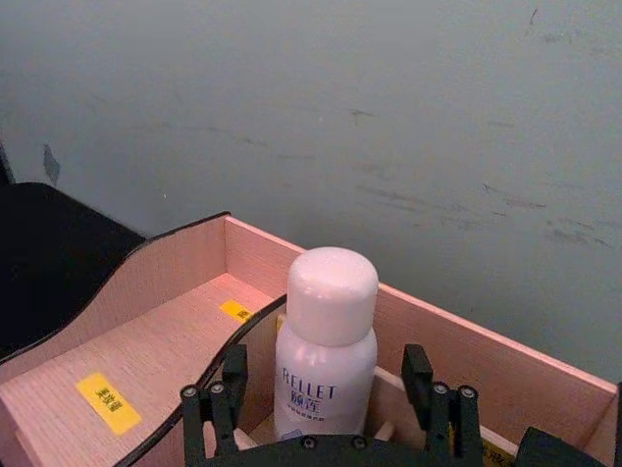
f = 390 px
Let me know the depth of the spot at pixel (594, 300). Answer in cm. approx. 25.1 cm
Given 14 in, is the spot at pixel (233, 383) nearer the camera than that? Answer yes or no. yes
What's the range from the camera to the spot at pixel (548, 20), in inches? approx. 8.4 in
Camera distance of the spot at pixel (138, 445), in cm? approx. 17.6 cm
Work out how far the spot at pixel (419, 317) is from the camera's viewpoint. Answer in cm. approx. 22.5 cm
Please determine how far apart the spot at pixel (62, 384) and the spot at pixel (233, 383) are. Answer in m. approx. 0.145 m
